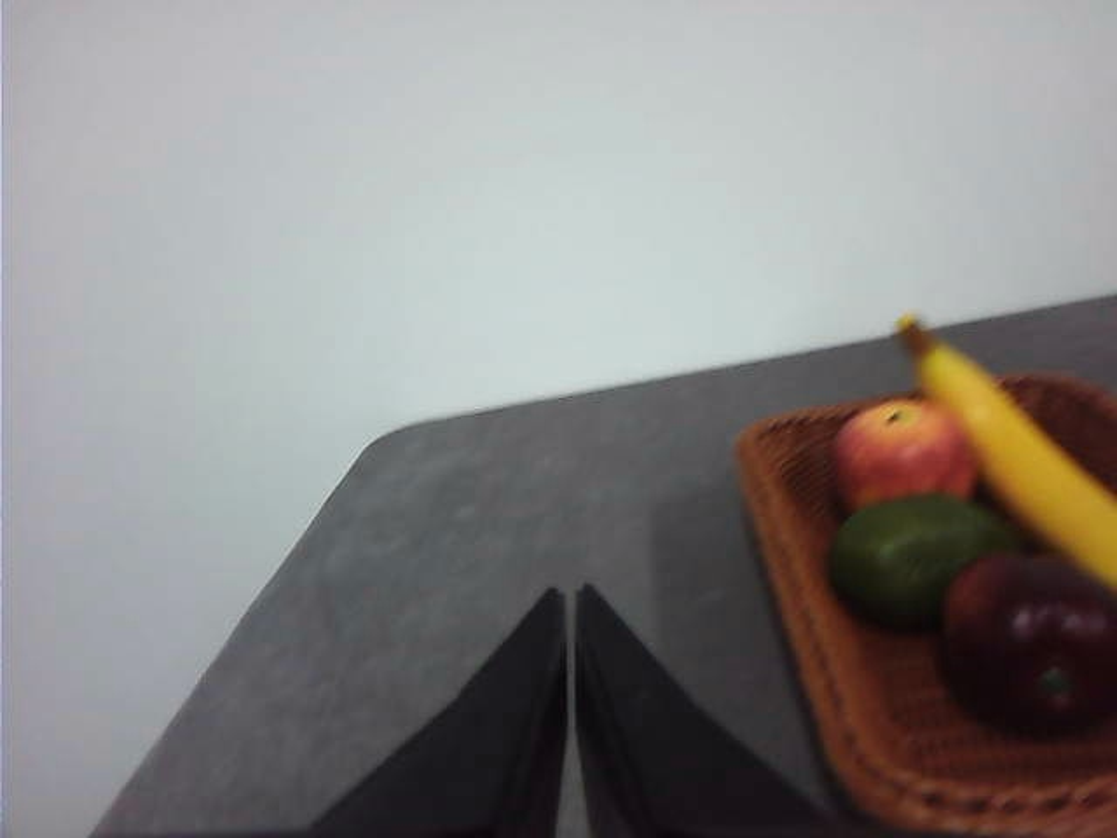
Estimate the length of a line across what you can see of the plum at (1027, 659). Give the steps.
True size ≈ 6.3 cm
Edge pixels: (1027, 557), (1027, 734)
Size in the image = 734 - 557 = 177 px
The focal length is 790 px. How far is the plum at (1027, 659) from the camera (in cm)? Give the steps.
Distance = focal length · true size / size in the image = 790 · 6.3 / 177 = 28.1 cm
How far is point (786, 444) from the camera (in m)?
0.475
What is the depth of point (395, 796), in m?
0.072
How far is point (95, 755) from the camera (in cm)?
95.1
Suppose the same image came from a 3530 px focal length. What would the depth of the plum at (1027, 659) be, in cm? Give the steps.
Distance = focal length · true size / size in the image = 3530 · 6.3 / 177 = 125.6 cm
